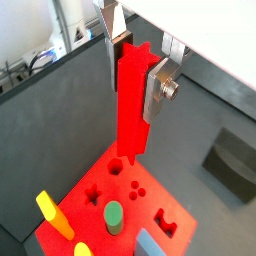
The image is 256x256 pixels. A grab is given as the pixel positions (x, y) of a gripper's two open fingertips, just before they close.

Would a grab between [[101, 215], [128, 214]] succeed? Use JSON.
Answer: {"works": true}

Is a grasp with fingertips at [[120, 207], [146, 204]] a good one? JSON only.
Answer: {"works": false, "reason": "finger_hits_object"}

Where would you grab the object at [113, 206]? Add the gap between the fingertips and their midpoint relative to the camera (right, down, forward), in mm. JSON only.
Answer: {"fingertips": [[100, 225], [128, 214]], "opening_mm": 54, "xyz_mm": [-19, 130, 297]}

